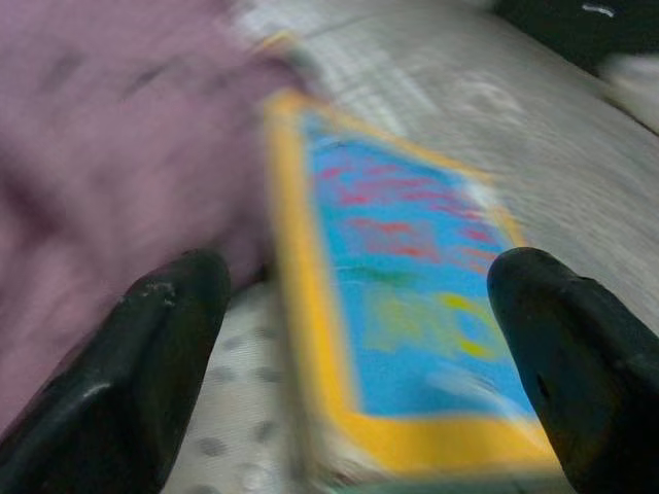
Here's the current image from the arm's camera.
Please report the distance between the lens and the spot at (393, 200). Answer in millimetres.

Maybe 195 millimetres.

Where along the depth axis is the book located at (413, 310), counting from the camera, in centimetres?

Depth: 14.4 centimetres.

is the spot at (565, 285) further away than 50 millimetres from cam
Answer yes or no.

Yes.

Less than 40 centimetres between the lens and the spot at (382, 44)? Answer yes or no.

No.

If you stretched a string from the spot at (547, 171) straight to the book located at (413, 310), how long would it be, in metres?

Just about 0.320 metres.

